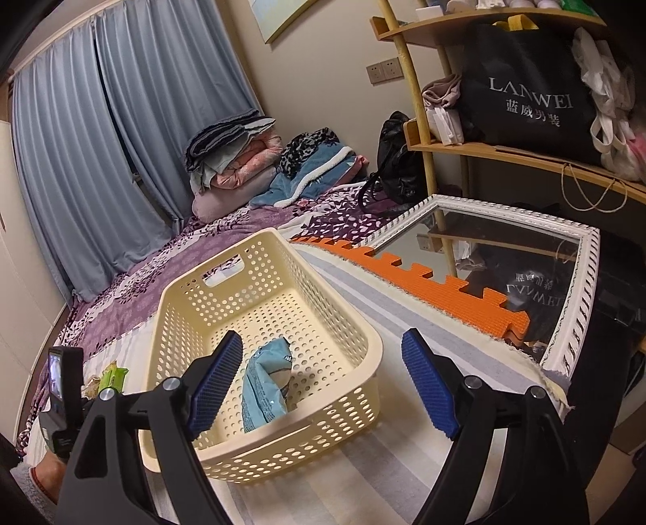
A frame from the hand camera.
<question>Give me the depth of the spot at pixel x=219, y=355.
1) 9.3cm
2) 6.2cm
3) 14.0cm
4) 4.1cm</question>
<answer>1</answer>
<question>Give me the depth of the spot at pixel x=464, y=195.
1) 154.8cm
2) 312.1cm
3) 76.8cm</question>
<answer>3</answer>
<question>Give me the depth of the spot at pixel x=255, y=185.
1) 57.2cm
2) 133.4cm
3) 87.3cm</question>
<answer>2</answer>
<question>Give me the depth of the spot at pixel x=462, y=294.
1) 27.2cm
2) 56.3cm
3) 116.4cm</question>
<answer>1</answer>
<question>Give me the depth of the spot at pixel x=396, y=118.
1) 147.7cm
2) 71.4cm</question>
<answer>2</answer>
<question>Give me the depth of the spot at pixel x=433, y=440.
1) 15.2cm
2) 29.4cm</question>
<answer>1</answer>
